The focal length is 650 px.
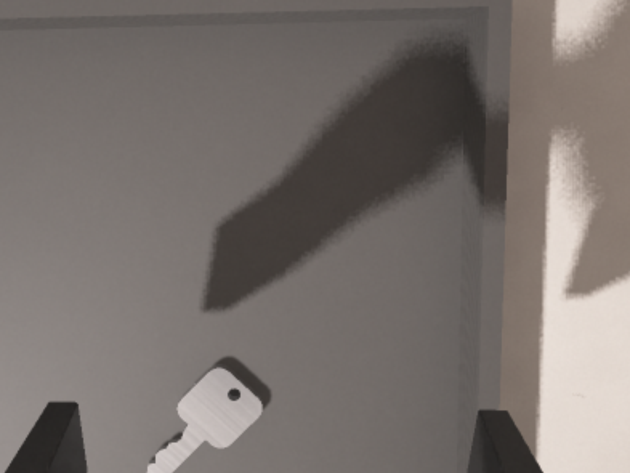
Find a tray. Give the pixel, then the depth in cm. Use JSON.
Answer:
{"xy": [143, 242], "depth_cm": 19.1}

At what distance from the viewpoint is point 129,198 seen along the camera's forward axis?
188 millimetres

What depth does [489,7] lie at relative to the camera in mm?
169

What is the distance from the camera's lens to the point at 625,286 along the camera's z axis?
0.683 feet

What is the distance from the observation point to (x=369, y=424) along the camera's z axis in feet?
0.676

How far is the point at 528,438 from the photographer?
0.703 feet

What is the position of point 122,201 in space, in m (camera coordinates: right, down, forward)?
(-0.056, -0.010, 0.188)

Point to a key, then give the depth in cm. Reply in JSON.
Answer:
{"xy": [209, 417], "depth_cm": 19.8}

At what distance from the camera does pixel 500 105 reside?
174mm

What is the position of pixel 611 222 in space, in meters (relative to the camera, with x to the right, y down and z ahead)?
(0.090, -0.004, 0.204)

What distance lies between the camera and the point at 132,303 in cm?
19.4

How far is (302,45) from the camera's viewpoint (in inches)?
7.30
